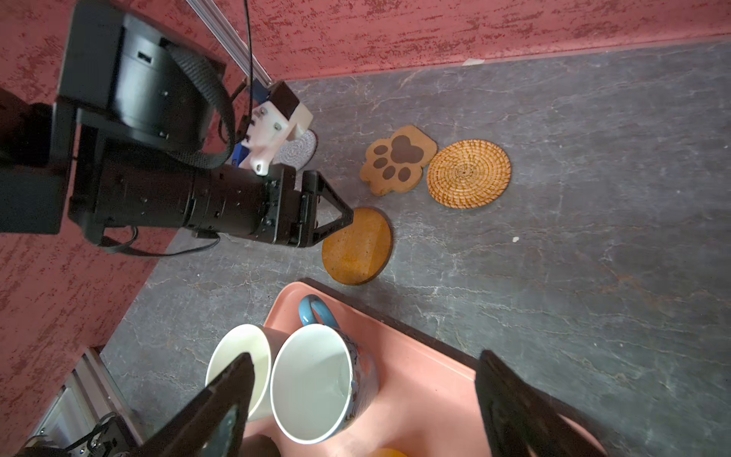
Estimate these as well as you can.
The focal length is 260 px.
To be in line with the blue cup near x=316, y=380, the fingertips should slide 4.7 cm left.
Along the camera's viewing axis, the blue cup near x=316, y=380 is 28.6 cm out.
To line the gripper up with the blue cup near x=316, y=380 in its own frame, it must move 18.9 cm down.
